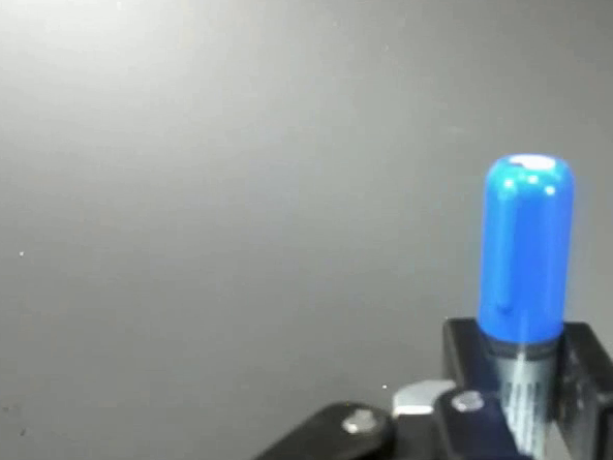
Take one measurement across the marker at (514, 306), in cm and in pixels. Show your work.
Actual size ≈ 1.8 cm
Endpoints: (479, 304), (563, 309)
Size in the image = √((563 - 479)² + (309 - 304)²) = 84 px
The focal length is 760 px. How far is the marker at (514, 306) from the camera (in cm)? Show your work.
Distance from the camera = focal length × actual size / size in the image = 760 × 1.8 / 84 = 16.3 cm
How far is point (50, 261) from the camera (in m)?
0.357
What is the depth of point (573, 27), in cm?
38.0
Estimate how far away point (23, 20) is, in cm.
37.4
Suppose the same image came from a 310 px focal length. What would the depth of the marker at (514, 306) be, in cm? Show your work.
Distance from the camera = focal length × actual size / size in the image = 310 × 1.8 / 84 = 6.6 cm
